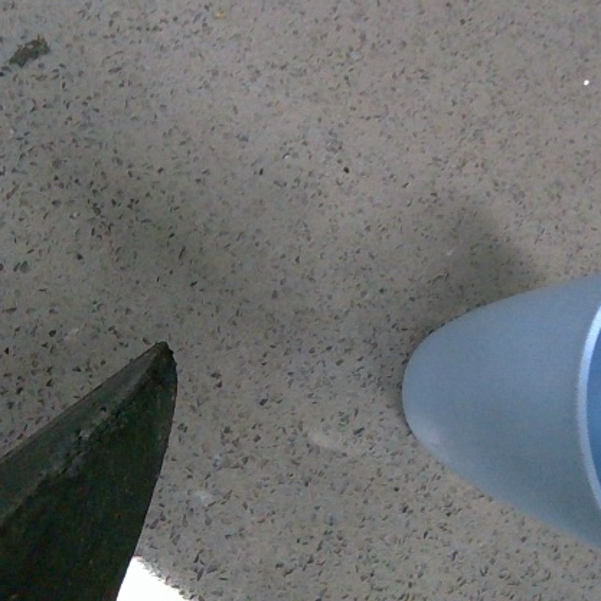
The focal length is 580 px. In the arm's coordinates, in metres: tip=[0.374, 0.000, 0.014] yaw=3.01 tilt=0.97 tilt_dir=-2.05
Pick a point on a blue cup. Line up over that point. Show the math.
Blue cup: at (528, 392)
Spot straight below the gripper: (238, 421)
Offset right in the picture ≈ 0.047 m
Offset up in the picture ≈ 0.002 m
Picture right, in the arm's axes = (cos(yaw), sin(yaw)) = (cos(3.01), sin(3.01)) = (-0.991, 0.131)
Picture up, in the arm's axes = (-sin(yaw), cos(yaw)) = (-0.131, -0.991)
Move = offset right × picture right + offset up × picture up = 0.047 × (-0.991, 0.131) + 0.002 × (-0.131, -0.991) = (-0.047, 0.004) m
Target = tip + move = (0.374, 0.000) + (-0.047, 0.004) = (0.327, 0.004) m
Distance to move = √((-0.047)² + 0.004²) = 0.047 m
Already lined up (within 0.02 m)? 0.047 ≥ 0.02, so no
